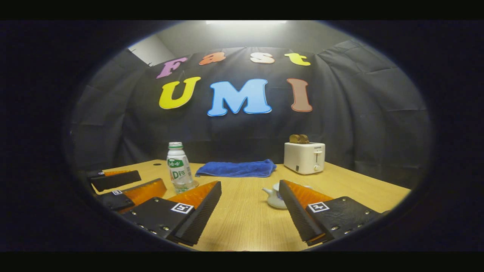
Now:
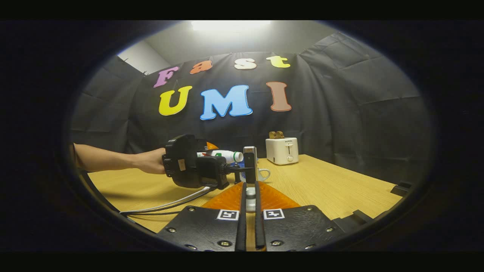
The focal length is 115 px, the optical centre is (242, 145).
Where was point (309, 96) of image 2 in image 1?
[329, 98]
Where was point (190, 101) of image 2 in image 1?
[197, 93]
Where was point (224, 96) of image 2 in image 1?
[238, 90]
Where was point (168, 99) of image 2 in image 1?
[171, 91]
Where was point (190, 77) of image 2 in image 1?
[199, 68]
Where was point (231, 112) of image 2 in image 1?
[246, 109]
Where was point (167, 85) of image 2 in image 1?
[172, 76]
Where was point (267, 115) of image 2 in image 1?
[287, 115]
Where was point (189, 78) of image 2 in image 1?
[197, 68]
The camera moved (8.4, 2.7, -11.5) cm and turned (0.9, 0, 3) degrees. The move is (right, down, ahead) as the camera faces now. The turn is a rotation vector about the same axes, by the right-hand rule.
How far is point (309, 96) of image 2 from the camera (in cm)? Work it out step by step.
Same point in image 1: (329, 98)
Lens distortion: too large to triangulate
Depth ~ 64.5 cm
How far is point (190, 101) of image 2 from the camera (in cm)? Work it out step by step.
Same point in image 1: (197, 93)
Lens distortion: too large to triangulate
Depth ~ 72.4 cm
